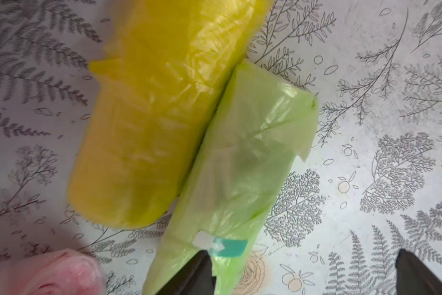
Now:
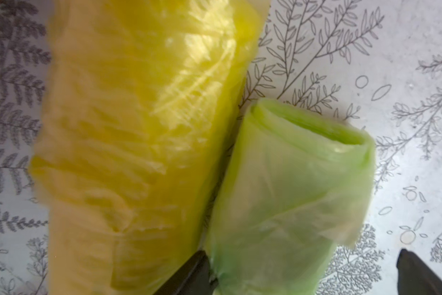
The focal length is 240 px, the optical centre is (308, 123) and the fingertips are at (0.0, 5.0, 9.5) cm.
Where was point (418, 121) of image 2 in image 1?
[355, 95]
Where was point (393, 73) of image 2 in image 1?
[340, 58]
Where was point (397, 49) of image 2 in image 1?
[343, 42]
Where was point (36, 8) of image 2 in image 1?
out of view
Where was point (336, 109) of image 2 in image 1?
[298, 76]
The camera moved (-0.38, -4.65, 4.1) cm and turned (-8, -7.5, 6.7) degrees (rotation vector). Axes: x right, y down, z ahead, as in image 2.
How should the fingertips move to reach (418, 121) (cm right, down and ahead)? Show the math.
Match in image 1: (355, 95)
Lens distortion: small
With the camera's turn undone = (355, 95) rotated by (8, 7.5, -6.7) degrees = (385, 51)
Shift in y = 51 - 121 = -70 px
Pixels from centre = 51 - 123 = -72 px
Depth = (focal length · move down - pixels from centre · move ahead) / shift = (240 · (-4.65) - (-72) · 4.1) / (-70) = (-1116 - (-295.2)) / (-70) = -820.8 / (-70) = 11.7 cm
Right of the camera = (x - centre x) · depth / focal length = (418 - 308) · 11.7 / 240 = 5.4 cm
Down from the camera = (y - centre y) · depth / focal length = (121 - 123) · 11.7 / 240 = -0.1 cm
From the fingertips = (right, down, depth) - fingertips = (5.4, -0.1, 11.7) - (0.0, 5.0, 9.5) = (5.4, -5.1, 2.2) cm
If I closed now, would that point be between the fingertips? no
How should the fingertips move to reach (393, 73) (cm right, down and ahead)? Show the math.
Match in image 1: (340, 58)
Lens distortion: small
With the camera's turn undone = (340, 58) rotated by (8, 7.5, -6.7) degrees = (365, 13)
Shift in y = 13 - 73 = -60 px
Pixels from centre = 13 - 123 = -110 px
Depth = (focal length · move down - pixels from centre · move ahead) / shift = (240 · (-4.65) - (-110) · 4.1) / (-60) = (-1116 - (-451)) / (-60) = -665 / (-60) = 11.1 cm
Right of the camera = (x - centre x) · depth / focal length = (393 - 308) · 11.1 / 240 = 3.9 cm
Down from the camera = (y - centre y) · depth / focal length = (73 - 123) · 11.1 / 240 = -2.3 cm
From the fingertips = (right, down, depth) - fingertips = (3.9, -2.3, 11.1) - (0.0, 5.0, 9.5) = (3.9, -7.3, 1.6) cm
If I closed now, would that point be between the fingertips? no
